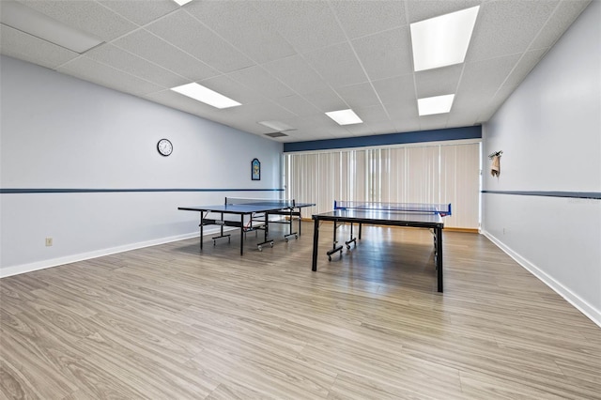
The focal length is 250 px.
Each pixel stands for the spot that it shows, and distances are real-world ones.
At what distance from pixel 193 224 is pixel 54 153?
8.43 feet

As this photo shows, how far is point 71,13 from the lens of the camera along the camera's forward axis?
2270 millimetres

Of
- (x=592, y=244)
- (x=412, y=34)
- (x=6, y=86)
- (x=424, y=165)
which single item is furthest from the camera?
(x=424, y=165)

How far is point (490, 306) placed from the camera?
7.27 ft

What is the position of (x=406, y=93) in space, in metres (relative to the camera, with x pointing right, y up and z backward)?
(1.71, 1.73, -4.07)

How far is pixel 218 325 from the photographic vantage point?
6.29 feet

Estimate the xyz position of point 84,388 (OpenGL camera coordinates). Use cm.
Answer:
(-112, -97, -130)

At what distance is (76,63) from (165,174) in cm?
211

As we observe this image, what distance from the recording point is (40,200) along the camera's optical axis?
10.8 feet

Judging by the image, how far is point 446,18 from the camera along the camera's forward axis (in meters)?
2.29

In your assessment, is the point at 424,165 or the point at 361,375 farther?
the point at 424,165

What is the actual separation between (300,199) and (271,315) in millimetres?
6467

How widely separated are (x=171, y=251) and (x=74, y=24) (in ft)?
10.2

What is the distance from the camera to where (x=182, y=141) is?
5.20 m

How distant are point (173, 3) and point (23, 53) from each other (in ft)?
7.62

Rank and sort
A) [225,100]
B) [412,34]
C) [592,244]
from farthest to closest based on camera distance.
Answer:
[225,100] > [412,34] > [592,244]

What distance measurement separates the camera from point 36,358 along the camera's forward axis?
1539mm

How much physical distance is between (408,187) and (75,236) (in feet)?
23.1

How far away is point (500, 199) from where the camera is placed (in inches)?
177

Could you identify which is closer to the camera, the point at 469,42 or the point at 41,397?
the point at 41,397

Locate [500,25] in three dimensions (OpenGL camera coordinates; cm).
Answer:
(189, 165, -238)

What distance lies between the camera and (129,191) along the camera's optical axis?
14.0ft
